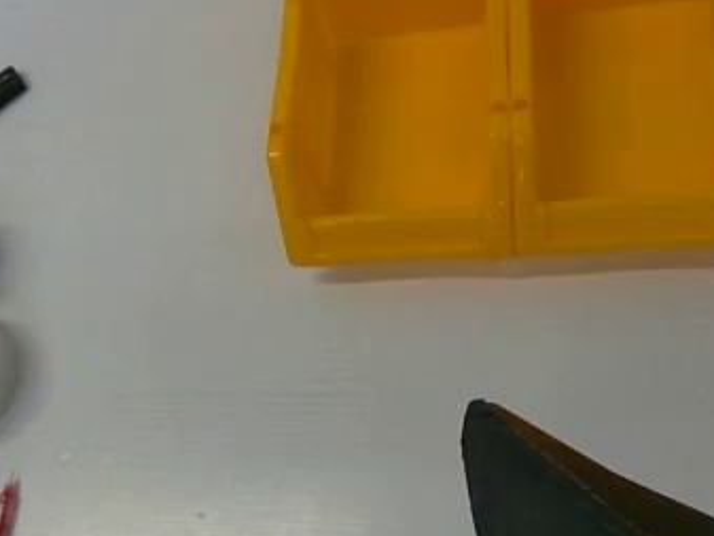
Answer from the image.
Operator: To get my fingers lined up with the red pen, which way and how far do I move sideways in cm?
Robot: 14.0 cm left.
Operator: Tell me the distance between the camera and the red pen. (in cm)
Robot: 48.7 cm.
